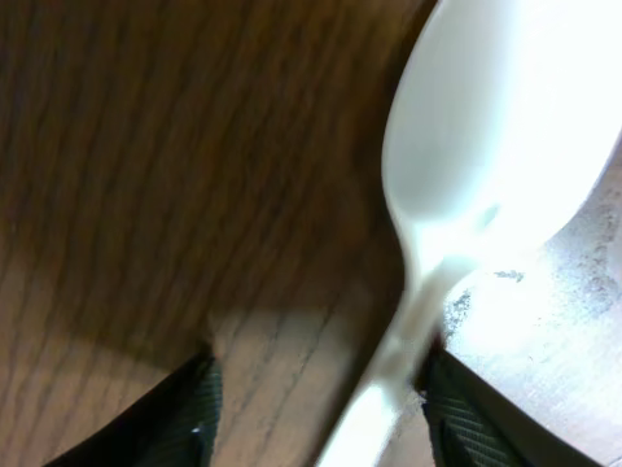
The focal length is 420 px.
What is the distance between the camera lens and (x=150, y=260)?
82 mm

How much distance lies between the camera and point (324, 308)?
8.6 centimetres

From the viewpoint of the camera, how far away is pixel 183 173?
0.244 feet

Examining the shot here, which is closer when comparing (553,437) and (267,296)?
(553,437)

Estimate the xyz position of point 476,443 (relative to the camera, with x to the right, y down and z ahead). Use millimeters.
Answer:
(26, 33, 66)

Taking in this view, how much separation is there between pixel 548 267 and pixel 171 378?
2.94 inches

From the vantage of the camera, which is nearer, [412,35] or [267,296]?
[412,35]

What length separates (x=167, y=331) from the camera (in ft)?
0.293

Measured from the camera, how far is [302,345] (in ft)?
0.297

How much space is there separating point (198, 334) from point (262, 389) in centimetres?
2.0

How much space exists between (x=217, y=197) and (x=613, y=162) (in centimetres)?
7.1

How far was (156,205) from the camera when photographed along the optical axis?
0.077 m

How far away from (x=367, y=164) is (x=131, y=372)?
7.0 cm

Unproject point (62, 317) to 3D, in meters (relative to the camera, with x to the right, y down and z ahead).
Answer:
(-0.052, 0.017, 0.088)

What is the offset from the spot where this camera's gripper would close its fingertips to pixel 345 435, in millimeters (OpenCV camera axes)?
(8, 14, 7)

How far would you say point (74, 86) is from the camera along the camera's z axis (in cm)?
6.8

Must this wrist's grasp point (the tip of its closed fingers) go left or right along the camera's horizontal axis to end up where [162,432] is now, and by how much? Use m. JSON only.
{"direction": "left", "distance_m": 0.023}

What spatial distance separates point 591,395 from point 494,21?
85 millimetres

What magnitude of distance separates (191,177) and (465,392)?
6.1 cm

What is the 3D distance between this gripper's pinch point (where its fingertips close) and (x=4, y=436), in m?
0.078

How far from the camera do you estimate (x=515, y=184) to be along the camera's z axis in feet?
0.237

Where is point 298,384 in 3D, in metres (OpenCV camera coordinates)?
(-0.003, 0.034, 0.095)

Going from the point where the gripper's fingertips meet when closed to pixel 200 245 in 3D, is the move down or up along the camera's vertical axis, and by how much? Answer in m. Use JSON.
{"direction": "up", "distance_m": 0.032}

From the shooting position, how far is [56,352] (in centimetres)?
9.2
